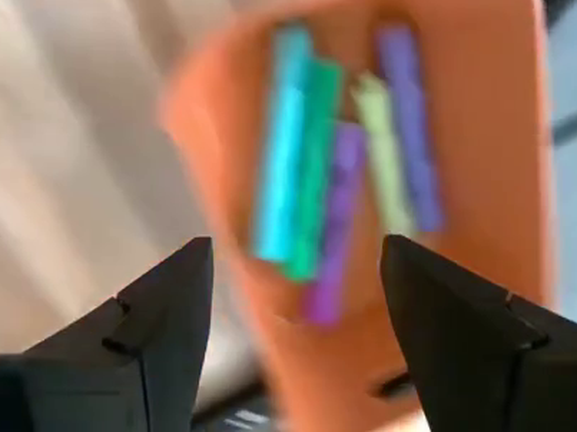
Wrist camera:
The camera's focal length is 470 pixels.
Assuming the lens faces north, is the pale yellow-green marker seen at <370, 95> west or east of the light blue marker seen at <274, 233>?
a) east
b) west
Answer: a
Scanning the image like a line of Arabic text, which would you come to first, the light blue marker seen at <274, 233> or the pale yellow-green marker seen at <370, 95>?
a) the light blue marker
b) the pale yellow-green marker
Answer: b
